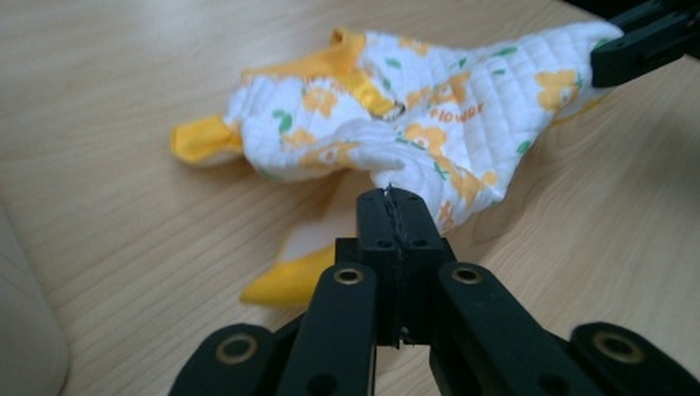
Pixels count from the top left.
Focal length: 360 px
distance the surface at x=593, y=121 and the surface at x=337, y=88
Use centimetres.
Approximately 22 cm.

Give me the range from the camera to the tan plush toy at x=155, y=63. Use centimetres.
Not in view.

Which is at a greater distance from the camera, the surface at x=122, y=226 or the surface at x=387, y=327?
The surface at x=122, y=226.

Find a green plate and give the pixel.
Not in frame.

